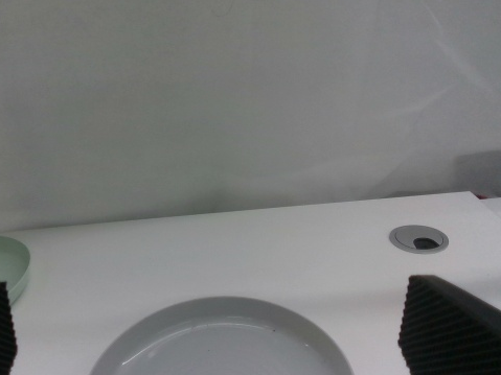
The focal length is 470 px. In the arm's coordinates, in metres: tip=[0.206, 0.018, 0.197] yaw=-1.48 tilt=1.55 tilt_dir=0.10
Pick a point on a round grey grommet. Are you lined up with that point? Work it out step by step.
Round grey grommet: at (415, 238)
Where the gripper would land if lowered vertically: below the image
Gap right in the image ~ 0.213 m
Gap up in the image ~ 0.352 m
Image right, in the arm's axes = (cos(yaw), sin(yaw)) = (cos(-1.48), sin(-1.48)) = (0.091, -0.996)
Image up, in the arm's axes = (-sin(yaw), cos(yaw)) = (0.996, 0.091)
Move = gap right * image right + gap up * image up = 0.213 * (0.091, -0.996) + 0.352 * (0.996, 0.091) = (0.370, -0.180) m
New position = tip + move = (0.206, 0.018) + (0.370, -0.180) = (0.576, -0.162) m
Length of the move = sqrt(0.370**2 + (-0.180)**2) = 0.411 m
Lined up (within 0.02 m)? 0.411 >= 0.02, so no
